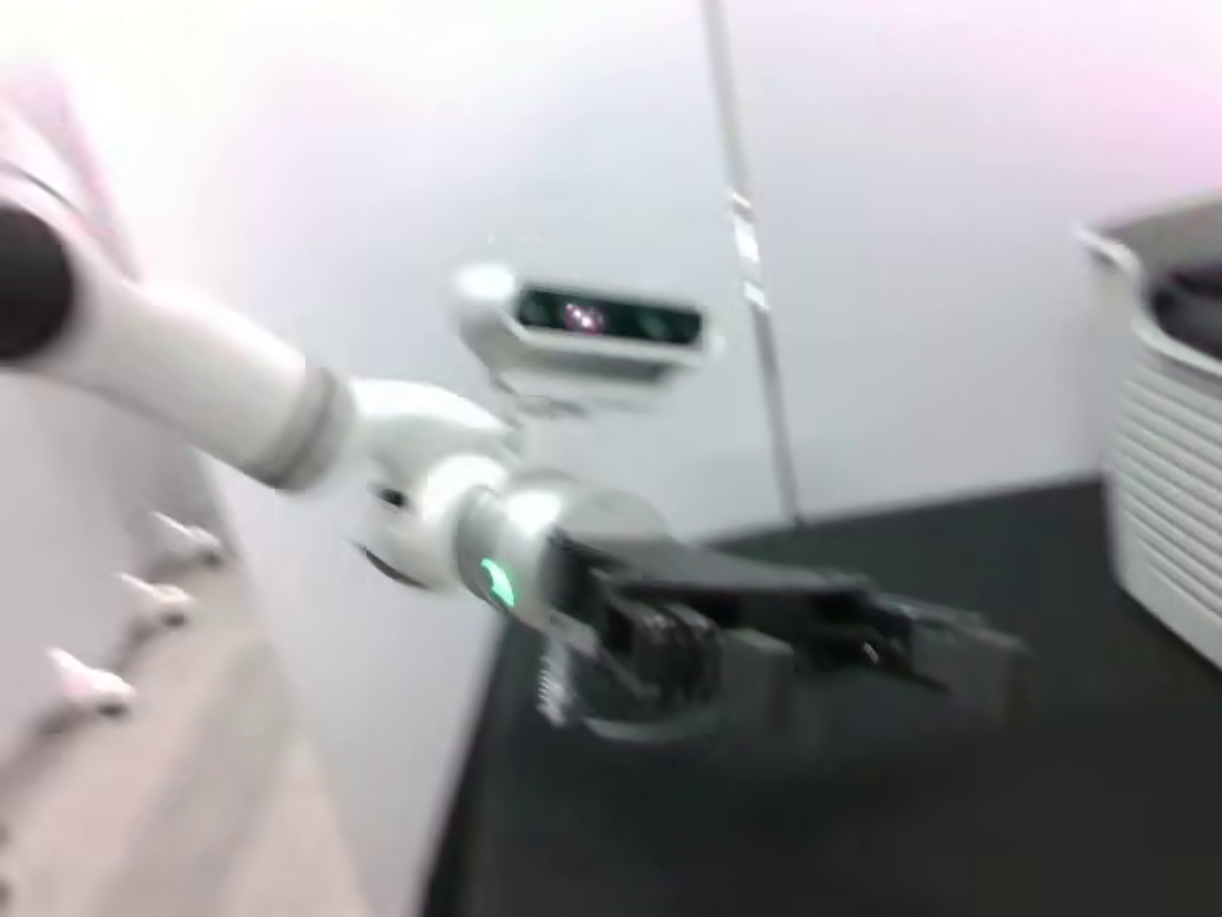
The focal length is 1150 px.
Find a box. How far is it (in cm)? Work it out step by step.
Position in the image: (1163, 423)
Endpoints: (1152, 214), (1152, 612)
Apparent span = 612 - 214 = 398 px
True span ≈ 20.1 cm
Distance = focal length · true span / apparent span = 1150 · 20.1 / 398 = 58.1 cm
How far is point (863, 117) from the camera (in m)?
0.69
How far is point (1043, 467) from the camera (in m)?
0.76
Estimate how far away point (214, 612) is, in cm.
277.6
